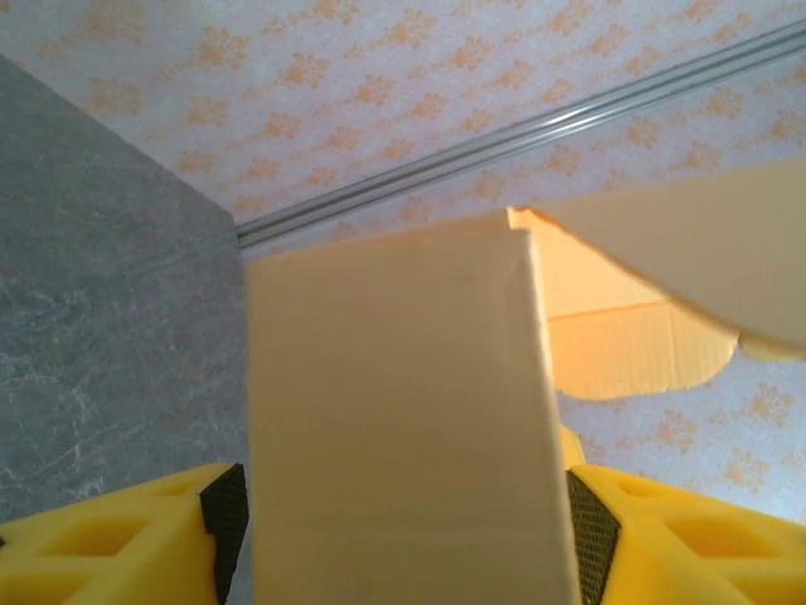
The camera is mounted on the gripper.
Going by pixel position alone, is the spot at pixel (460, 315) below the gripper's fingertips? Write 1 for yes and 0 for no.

0

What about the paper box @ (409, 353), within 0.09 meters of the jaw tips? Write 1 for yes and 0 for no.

1

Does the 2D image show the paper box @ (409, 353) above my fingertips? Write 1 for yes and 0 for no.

1

